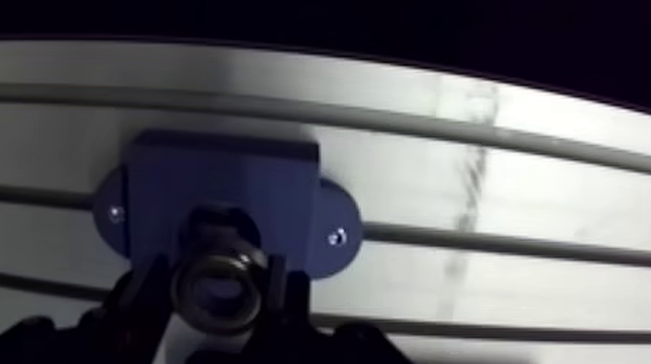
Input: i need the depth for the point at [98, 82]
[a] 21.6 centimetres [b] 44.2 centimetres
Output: [a]
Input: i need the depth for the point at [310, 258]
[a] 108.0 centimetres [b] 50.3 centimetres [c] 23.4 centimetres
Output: [c]
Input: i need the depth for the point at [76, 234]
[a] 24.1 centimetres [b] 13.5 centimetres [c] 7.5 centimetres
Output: [a]
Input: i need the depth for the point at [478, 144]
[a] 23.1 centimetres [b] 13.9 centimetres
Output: [a]
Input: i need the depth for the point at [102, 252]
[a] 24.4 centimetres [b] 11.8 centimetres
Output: [a]
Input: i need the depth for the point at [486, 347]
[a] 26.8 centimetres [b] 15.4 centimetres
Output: [a]
